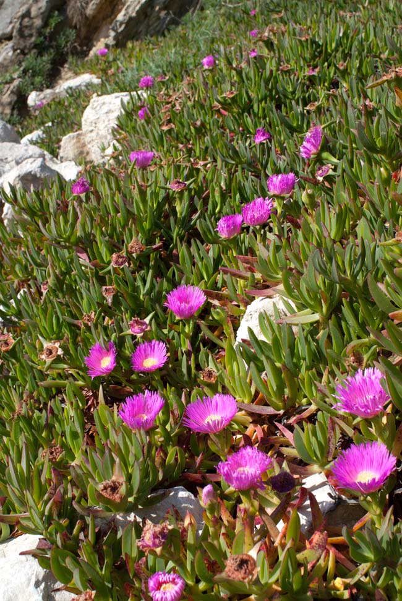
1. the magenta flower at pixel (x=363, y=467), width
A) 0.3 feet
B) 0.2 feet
A)
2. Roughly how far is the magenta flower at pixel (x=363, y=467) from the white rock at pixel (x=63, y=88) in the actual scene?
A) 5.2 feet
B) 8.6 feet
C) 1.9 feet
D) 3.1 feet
B)
